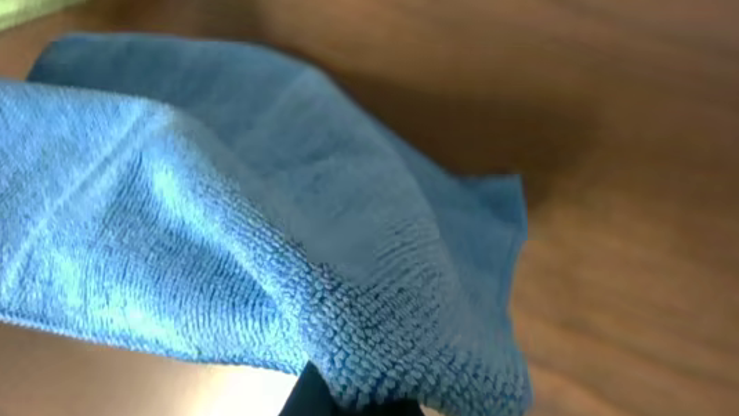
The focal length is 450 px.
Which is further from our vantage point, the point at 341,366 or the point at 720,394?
the point at 720,394

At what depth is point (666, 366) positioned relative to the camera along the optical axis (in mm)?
242

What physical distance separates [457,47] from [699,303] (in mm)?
199

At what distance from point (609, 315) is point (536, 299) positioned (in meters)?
0.038

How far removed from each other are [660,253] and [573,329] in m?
0.062

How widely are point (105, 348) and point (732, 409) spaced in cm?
39.1

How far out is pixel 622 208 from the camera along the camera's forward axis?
0.257 metres

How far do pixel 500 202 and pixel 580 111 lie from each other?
0.072 meters

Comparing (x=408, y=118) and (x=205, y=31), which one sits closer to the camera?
(x=408, y=118)

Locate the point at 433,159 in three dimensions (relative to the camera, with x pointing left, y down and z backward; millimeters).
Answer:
(-40, -31, -286)

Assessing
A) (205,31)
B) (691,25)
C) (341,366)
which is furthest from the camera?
(205,31)

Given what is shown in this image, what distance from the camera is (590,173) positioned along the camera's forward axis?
264 millimetres

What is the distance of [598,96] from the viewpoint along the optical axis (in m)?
0.268

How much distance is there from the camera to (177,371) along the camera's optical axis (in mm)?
309

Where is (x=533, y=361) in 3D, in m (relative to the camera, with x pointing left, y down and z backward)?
(-0.092, 0.086, -0.258)

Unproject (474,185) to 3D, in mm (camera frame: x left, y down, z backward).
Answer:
(-63, -14, -276)

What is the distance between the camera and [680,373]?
24.0 cm

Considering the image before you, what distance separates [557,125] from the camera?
0.891 ft

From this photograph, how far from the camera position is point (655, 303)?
0.247 meters

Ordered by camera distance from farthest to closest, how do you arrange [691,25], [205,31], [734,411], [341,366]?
[205,31]
[691,25]
[734,411]
[341,366]

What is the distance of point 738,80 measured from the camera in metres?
0.252

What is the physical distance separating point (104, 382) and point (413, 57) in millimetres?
323

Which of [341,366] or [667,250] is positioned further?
[667,250]
